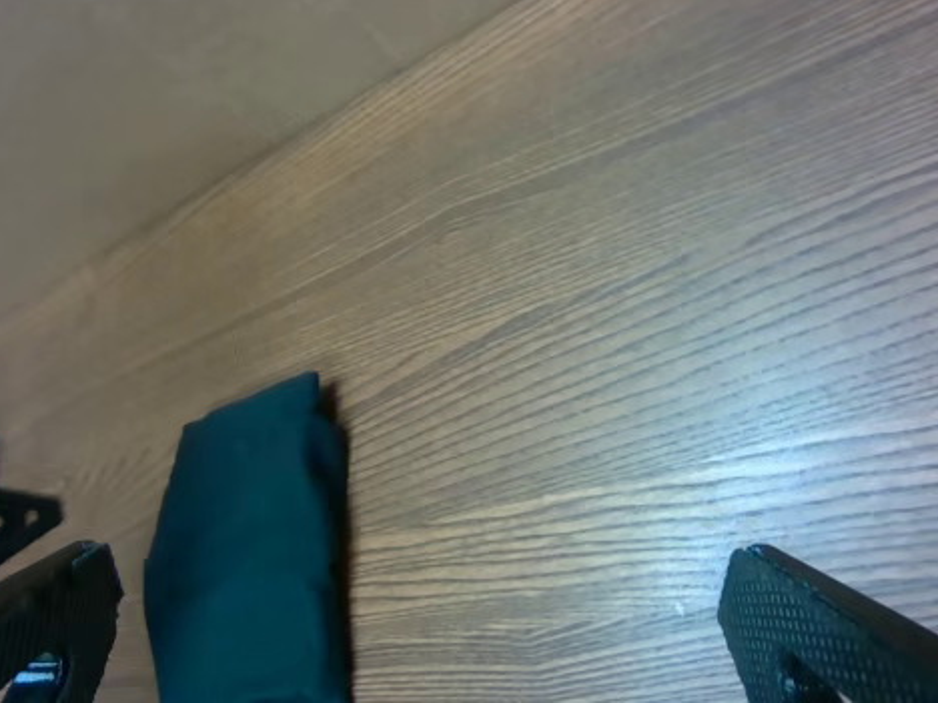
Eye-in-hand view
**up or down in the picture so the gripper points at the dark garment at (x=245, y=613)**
down

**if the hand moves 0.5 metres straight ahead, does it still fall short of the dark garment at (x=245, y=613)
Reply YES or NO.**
NO

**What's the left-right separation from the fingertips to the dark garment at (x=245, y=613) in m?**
0.123 left

